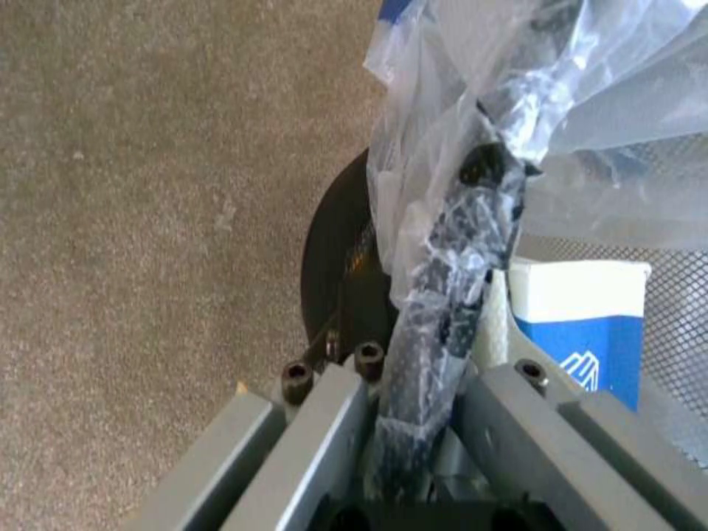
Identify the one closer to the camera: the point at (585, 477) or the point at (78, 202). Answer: point at (585, 477)
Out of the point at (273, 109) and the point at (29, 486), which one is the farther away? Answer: point at (273, 109)
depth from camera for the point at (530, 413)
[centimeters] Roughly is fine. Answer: 8
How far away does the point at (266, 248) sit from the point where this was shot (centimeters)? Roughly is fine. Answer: 31
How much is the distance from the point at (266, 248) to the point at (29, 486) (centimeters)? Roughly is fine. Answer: 20
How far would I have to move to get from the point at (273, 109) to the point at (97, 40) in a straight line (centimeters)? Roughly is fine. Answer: 13
